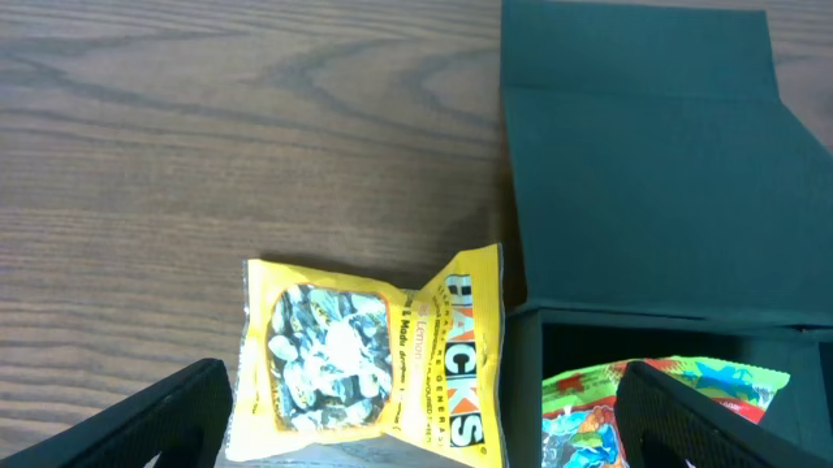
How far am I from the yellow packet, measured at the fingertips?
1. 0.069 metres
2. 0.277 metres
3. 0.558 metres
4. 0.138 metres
4
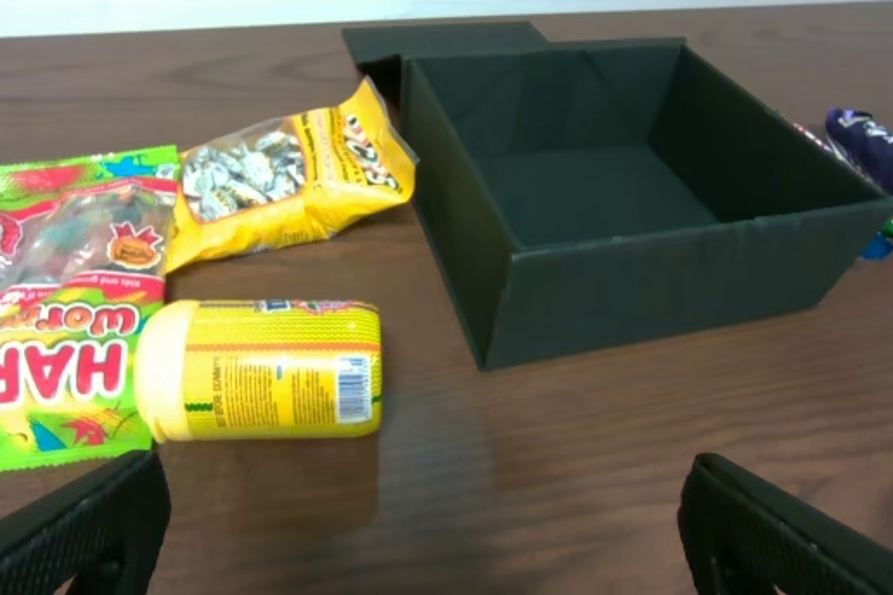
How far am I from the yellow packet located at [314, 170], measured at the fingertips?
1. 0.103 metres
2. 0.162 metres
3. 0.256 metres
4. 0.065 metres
3
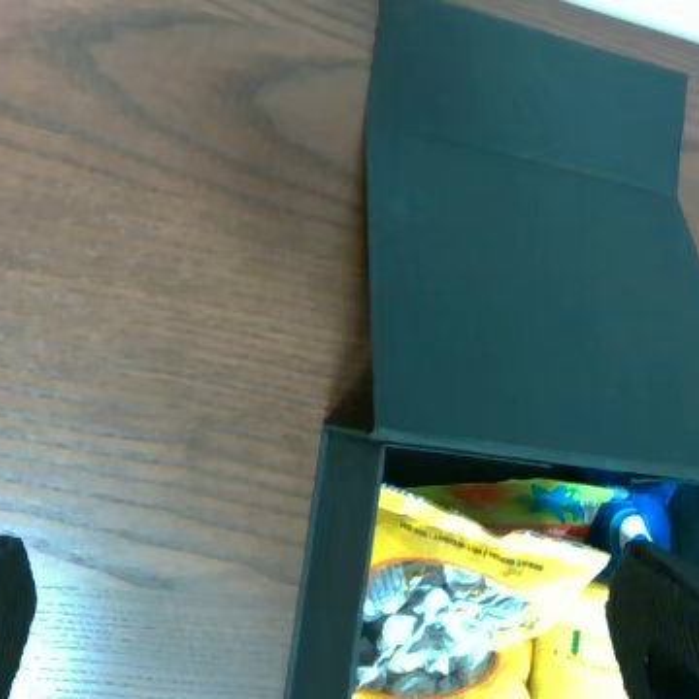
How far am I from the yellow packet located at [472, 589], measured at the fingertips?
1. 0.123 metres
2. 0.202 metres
2
